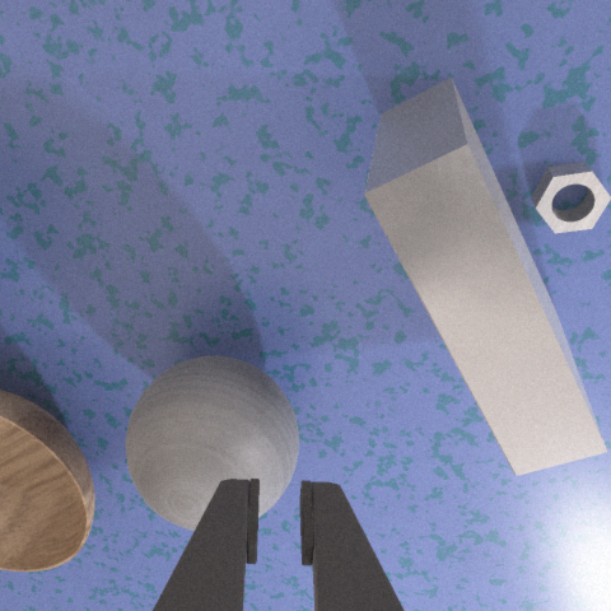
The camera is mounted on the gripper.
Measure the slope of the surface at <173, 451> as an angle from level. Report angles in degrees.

36 degrees

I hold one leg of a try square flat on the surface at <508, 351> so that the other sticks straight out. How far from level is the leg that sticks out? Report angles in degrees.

90 degrees

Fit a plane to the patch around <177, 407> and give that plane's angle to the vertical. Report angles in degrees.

26 degrees

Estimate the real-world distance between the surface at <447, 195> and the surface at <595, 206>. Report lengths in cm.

9 centimetres

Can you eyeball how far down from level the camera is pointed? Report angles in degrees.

59 degrees

